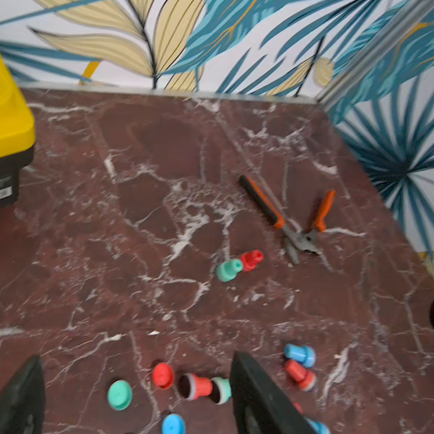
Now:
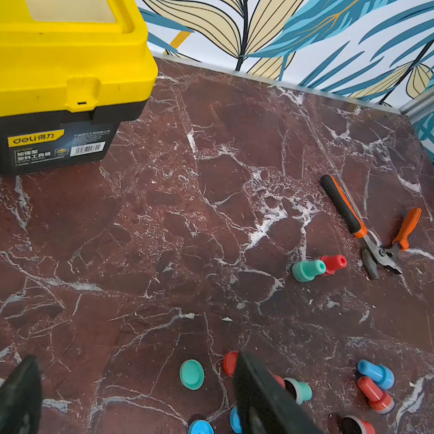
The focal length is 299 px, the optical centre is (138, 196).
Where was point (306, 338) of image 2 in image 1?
[234, 334]
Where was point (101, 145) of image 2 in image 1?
[7, 190]
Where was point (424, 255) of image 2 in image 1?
[343, 232]
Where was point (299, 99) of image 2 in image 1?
[215, 107]
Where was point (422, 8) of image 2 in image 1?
[305, 12]
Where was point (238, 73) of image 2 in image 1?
[154, 91]
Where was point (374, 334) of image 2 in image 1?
[299, 316]
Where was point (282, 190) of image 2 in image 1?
[202, 197]
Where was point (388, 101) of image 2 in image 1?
[302, 93]
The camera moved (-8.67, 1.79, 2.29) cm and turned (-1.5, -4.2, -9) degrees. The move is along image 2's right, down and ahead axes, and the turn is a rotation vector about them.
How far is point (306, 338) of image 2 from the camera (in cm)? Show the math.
Same point in image 1: (234, 334)
Lens distortion: small, but non-square pixels can throw off triangulation
Depth by eye ≈ 39.6 cm
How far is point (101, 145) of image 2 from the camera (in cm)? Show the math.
Same point in image 1: (7, 190)
Lens distortion: small
Corrected for the turn = (7, 190) rotated by (1.5, 4.2, 9) degrees = (35, 164)
Shift in x = 35 - 101 = -66 px
Pixels from centre = 35 - 138 = -103 px
Depth = (focal length · move right - pixels from centre · move ahead) / shift = (299 · (-8.67) - (-103) · 2.29) / (-66) = (-2592.33 - (-235.87)) / (-66) = -2356.46 / (-66) = 35.7 cm
